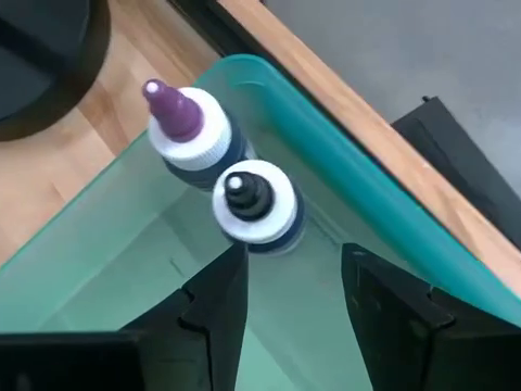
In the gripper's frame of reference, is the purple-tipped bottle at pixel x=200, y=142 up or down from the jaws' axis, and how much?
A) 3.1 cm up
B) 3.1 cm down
A
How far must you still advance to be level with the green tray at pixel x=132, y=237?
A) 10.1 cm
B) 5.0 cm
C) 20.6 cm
A
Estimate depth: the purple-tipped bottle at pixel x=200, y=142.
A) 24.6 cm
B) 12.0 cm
B
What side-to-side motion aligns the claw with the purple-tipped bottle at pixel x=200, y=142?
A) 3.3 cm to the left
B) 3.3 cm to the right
A
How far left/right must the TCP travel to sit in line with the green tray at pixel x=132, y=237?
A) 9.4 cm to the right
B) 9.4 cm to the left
B
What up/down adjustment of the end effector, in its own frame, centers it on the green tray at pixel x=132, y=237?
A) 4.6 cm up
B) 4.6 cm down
B
